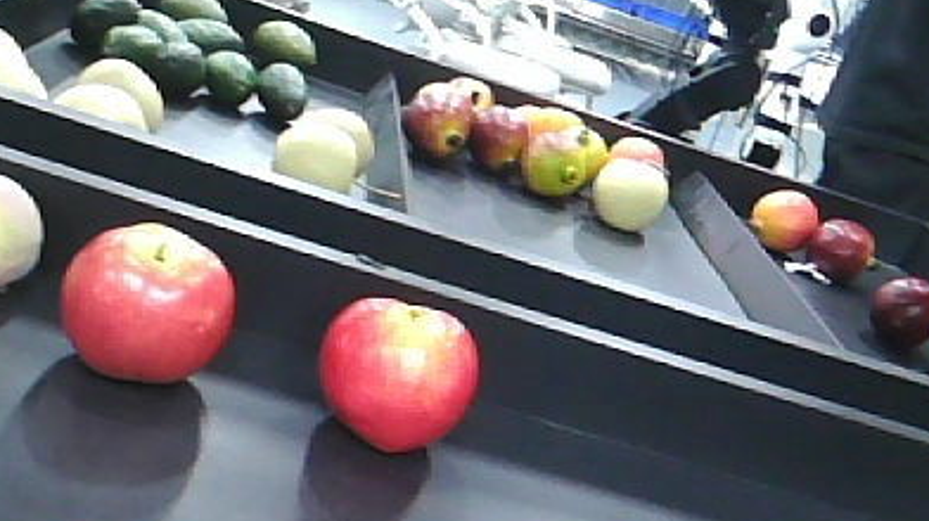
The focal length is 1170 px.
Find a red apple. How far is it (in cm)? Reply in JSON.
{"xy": [150, 294], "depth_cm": 66.3}
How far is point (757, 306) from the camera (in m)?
1.230
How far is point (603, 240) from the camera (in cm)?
132.0
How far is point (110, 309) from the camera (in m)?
0.662
